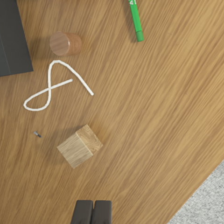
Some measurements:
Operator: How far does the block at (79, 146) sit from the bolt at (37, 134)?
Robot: about 13 centimeters
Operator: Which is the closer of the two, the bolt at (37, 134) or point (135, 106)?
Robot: point (135, 106)
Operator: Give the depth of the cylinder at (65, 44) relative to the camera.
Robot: about 30 centimeters
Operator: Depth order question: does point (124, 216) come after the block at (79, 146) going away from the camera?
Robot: yes
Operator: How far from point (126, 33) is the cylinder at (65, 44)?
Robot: about 9 centimeters
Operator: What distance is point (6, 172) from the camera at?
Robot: about 50 centimeters
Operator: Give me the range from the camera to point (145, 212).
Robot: about 38 centimeters
